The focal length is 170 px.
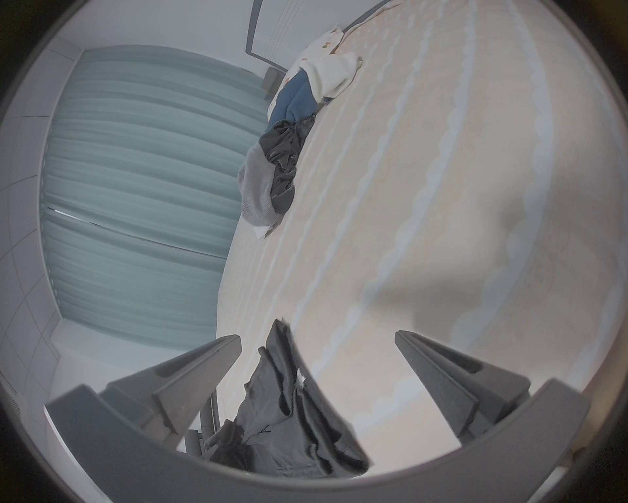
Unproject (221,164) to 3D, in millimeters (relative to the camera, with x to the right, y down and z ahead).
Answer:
(-775, -733, 1231)

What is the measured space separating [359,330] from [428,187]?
0.133 m

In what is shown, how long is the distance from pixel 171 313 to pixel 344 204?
232.0 cm

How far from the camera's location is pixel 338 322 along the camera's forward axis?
0.164m

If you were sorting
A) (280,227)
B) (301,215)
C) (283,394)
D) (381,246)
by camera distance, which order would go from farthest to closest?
(280,227), (301,215), (283,394), (381,246)

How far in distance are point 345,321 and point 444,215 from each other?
4.92 inches

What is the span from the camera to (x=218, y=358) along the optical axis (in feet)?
0.208

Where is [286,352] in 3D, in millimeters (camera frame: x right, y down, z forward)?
(-38, 140, 214)

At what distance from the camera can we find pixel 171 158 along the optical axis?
3.358ft

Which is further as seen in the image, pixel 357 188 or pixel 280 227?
pixel 280 227

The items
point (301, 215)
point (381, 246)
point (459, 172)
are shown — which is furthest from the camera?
point (301, 215)

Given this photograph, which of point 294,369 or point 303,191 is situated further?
point 303,191

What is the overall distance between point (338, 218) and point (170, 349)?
291.1cm

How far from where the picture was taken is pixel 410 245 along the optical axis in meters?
0.119

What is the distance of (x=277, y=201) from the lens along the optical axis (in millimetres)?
342

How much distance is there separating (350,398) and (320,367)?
5.2 cm

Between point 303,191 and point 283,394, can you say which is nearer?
point 283,394

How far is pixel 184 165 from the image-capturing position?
1.098 m

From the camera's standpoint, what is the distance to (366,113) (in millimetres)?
198

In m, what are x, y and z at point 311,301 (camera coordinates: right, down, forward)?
(-0.003, 0.064, 0.212)

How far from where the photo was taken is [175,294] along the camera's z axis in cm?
151.4

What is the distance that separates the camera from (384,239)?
142 mm

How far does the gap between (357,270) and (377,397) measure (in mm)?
112
